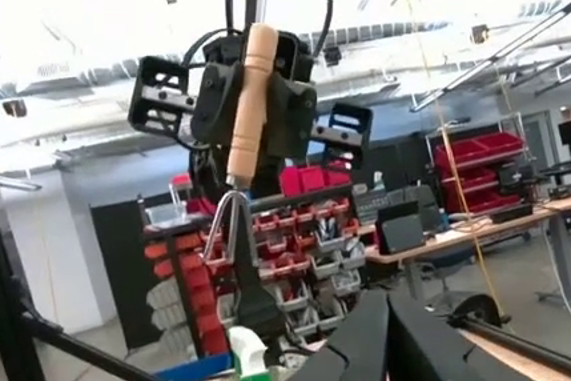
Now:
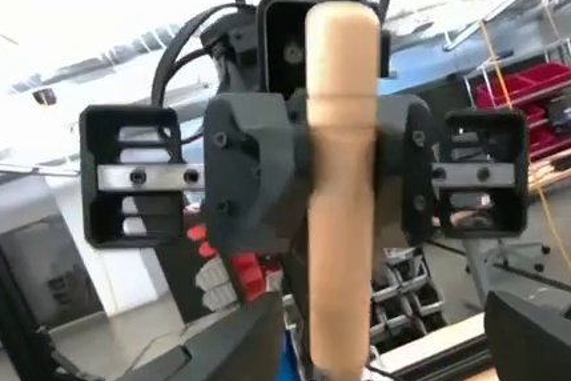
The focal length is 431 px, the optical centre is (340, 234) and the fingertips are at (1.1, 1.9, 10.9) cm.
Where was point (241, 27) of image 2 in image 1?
[229, 44]
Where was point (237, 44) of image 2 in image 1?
[225, 53]
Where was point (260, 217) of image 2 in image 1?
[217, 116]
